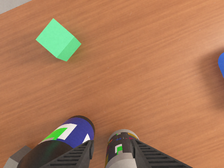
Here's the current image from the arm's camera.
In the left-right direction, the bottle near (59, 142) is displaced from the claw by 58 mm to the left.
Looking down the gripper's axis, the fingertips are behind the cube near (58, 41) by 89 mm.
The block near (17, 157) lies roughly 203 mm from the fingertips.
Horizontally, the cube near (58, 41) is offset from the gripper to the left.
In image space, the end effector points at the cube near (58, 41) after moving up.
